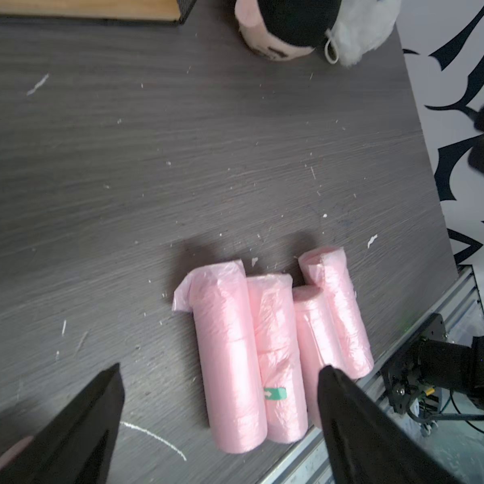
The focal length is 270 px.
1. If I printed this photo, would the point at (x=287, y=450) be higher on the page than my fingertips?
no
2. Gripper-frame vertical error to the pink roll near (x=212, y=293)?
2 inches down
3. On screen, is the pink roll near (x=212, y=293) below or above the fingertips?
above
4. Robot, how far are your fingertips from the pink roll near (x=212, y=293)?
5 inches
